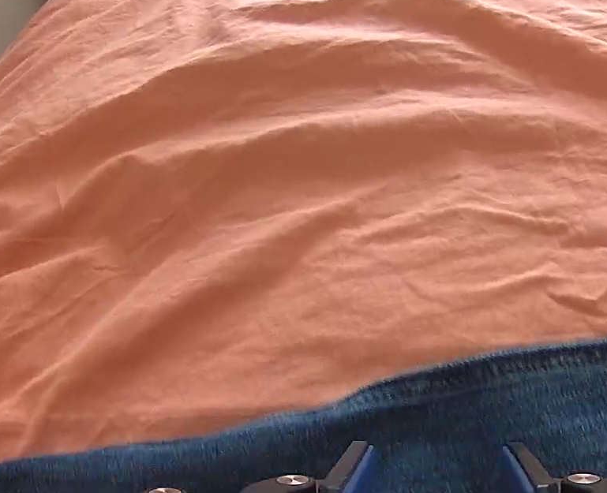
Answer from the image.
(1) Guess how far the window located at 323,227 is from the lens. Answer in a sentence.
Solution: There isn't a window in this view.
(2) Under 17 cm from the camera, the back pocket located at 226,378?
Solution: No back pocket in view, so I can't say.
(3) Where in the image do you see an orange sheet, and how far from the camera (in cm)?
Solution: 395,143, 31.3 cm
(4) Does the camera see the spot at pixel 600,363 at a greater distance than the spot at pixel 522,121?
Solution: no
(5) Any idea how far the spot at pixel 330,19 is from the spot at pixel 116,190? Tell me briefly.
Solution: Close to 20.1 cm.
